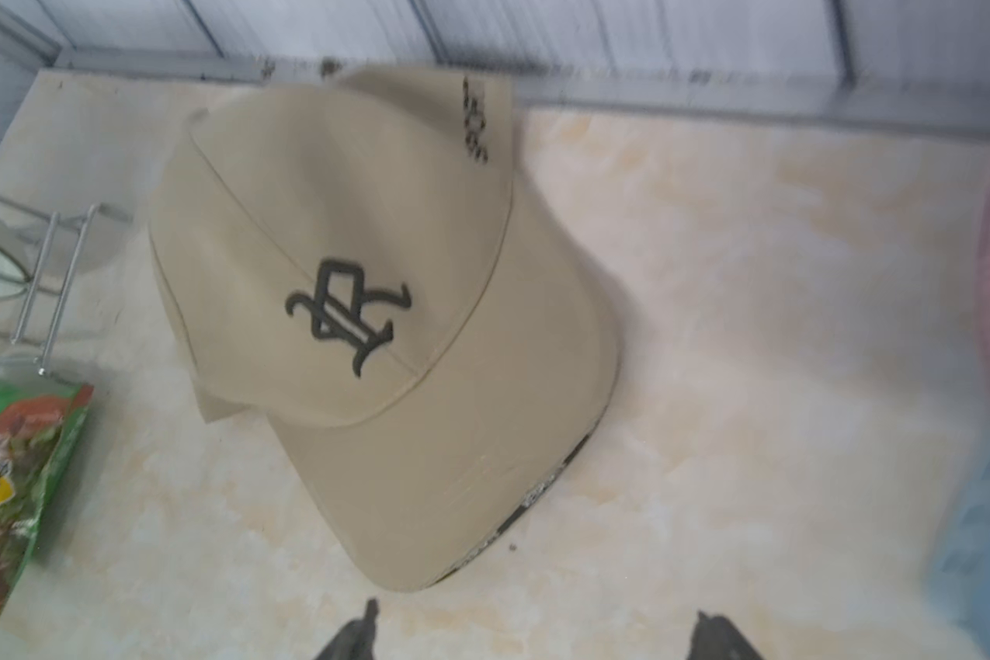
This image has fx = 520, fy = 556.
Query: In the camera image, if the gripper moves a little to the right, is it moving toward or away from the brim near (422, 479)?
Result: away from
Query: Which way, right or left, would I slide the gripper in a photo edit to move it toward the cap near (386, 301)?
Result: left
